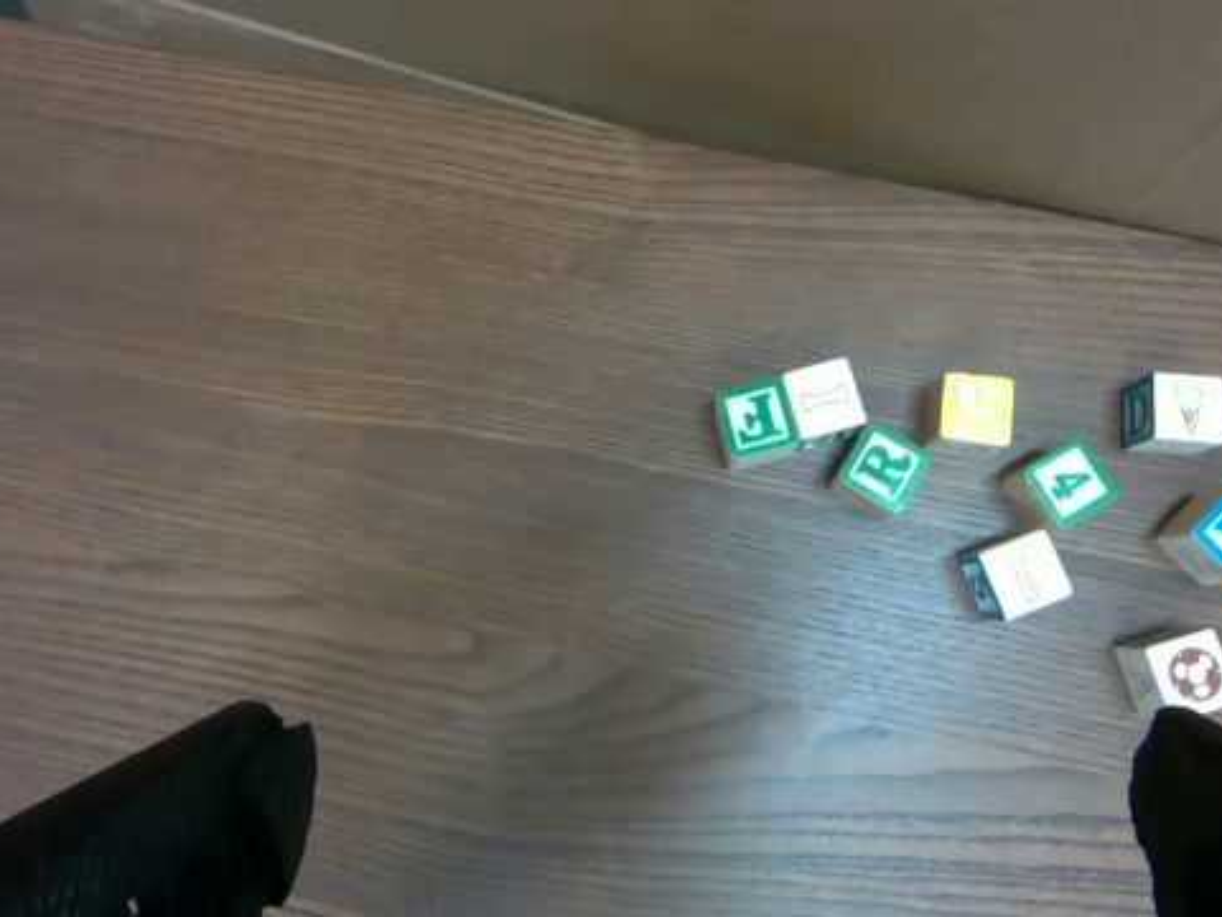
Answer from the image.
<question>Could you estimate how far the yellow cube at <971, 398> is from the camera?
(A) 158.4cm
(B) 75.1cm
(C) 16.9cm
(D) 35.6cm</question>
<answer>D</answer>
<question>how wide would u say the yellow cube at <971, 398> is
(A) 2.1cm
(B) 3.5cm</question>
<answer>B</answer>
